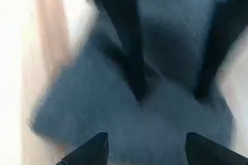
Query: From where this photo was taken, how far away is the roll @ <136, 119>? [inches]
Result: 6.4
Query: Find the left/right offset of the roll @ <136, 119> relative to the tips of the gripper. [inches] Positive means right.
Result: -0.2
